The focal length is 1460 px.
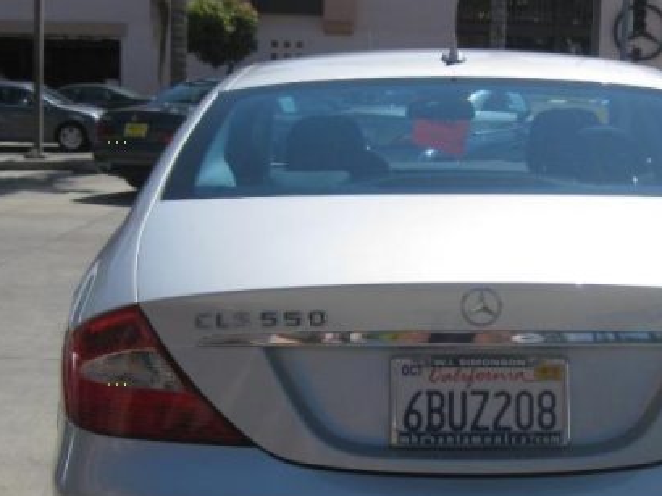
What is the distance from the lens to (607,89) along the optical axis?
13.7 ft

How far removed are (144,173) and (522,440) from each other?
1279 centimetres

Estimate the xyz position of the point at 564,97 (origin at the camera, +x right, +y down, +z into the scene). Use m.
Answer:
(0.66, -0.42, 4.11)

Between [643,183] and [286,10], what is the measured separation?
38.9 metres

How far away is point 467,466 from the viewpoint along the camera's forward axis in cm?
292

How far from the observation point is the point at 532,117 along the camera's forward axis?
13.6 feet

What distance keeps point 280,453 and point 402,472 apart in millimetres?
250

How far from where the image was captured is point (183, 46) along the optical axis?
25.1m

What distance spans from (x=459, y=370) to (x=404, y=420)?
15cm

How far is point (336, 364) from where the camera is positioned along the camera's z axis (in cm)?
297

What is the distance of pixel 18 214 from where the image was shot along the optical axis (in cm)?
1406

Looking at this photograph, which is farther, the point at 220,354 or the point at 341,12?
the point at 341,12

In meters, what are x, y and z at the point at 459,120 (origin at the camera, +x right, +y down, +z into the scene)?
(0.36, -0.36, 4.14)

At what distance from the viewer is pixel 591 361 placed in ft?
9.64

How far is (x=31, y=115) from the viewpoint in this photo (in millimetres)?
25349

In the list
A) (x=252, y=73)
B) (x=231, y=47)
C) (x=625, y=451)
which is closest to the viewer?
(x=625, y=451)

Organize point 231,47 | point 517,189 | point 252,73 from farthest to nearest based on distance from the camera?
point 231,47 → point 252,73 → point 517,189

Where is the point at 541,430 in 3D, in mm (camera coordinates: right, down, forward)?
(426, 369, 2933)

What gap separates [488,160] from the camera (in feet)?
13.4

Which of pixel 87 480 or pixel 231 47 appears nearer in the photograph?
pixel 87 480

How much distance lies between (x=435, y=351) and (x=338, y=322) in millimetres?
204

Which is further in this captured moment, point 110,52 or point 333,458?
point 110,52

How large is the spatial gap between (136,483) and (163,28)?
33522 millimetres
